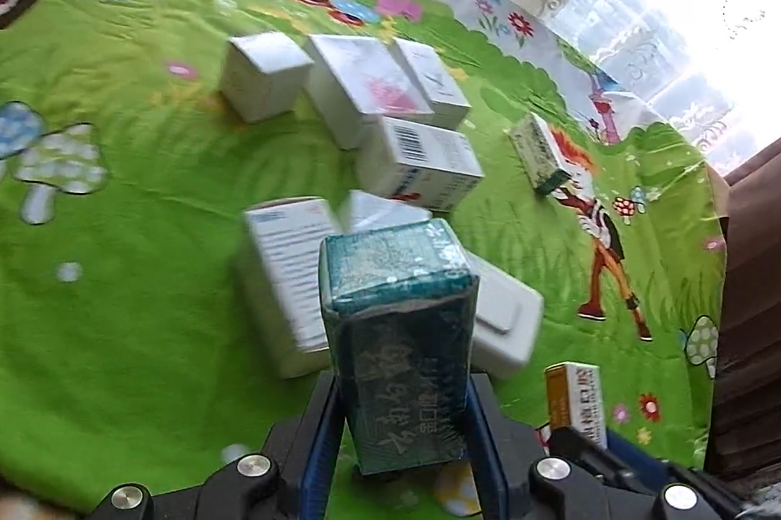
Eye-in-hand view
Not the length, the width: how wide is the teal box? 3.0 centimetres
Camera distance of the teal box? 8.7 centimetres
